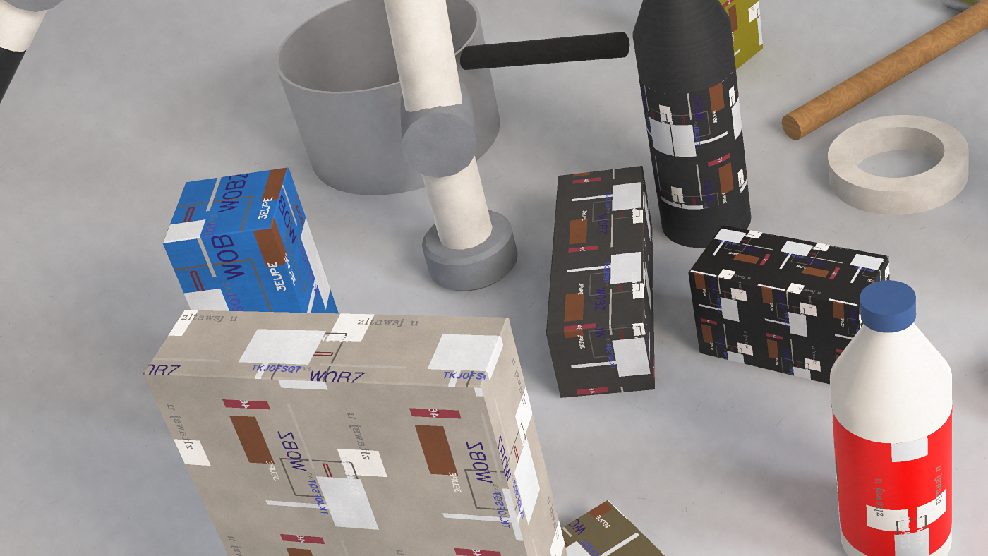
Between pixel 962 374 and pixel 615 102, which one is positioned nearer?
pixel 962 374

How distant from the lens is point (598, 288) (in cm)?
104.3

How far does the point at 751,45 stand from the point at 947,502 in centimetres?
65.1

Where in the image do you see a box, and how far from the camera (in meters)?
(780, 300), 0.983 meters

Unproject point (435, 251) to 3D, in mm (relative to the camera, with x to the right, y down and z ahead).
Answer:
(-49, -22, 1174)

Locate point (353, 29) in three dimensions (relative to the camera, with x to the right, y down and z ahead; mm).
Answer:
(-143, -253, 1421)

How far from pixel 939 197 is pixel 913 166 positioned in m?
0.063

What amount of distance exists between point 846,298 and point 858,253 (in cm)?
5.0

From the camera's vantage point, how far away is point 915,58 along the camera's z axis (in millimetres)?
1293

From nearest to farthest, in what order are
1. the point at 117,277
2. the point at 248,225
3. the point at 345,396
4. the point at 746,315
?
the point at 345,396, the point at 248,225, the point at 746,315, the point at 117,277

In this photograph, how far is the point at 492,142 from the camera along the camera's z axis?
1.356 meters

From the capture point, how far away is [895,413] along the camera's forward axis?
30.79 inches

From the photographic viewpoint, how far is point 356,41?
4.685ft

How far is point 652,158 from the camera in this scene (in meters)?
1.145

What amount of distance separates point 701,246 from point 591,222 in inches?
4.35

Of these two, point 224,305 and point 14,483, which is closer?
point 224,305

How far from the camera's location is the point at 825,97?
1259 millimetres

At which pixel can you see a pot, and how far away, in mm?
[370,118], 1269 mm

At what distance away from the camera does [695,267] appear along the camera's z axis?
101.6 centimetres
